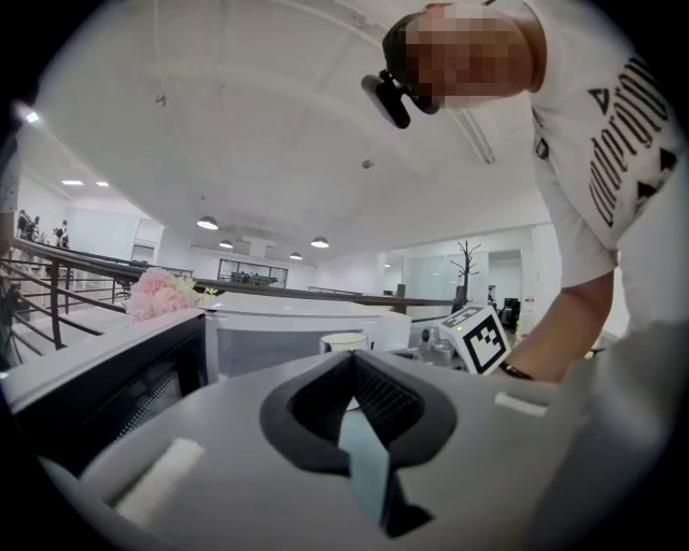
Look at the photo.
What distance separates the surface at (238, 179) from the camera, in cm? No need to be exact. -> About 336 cm
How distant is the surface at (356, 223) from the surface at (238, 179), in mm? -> About 3510 mm
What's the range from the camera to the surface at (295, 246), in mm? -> About 6275 mm
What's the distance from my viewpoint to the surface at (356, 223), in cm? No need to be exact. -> About 479 cm
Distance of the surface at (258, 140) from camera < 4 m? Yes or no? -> Yes
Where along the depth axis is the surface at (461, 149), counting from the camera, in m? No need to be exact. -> About 2.06 m
